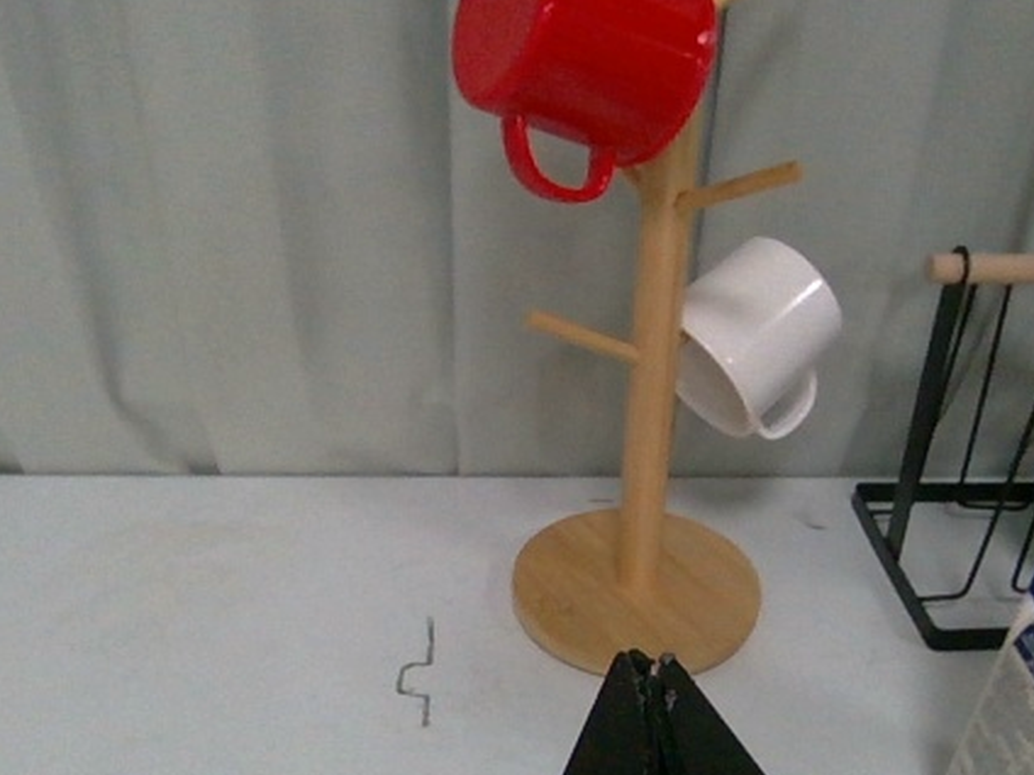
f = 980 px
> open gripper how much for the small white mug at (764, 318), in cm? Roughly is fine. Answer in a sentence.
The estimated width of the small white mug at (764, 318) is 7 cm.
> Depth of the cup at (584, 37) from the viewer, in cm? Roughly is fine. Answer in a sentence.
In this image, the depth of the cup at (584, 37) is roughly 31 cm.
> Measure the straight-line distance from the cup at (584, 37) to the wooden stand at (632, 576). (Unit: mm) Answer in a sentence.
The 3D distance between the cup at (584, 37) and the wooden stand at (632, 576) comes to 254 mm.
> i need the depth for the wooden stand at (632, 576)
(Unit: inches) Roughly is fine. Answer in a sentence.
Relative to the camera, the wooden stand at (632, 576) sits at a depth of 19 in.
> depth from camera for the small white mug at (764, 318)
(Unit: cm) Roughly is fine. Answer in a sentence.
From the viewpoint of this photo, the small white mug at (764, 318) is 41 cm away.
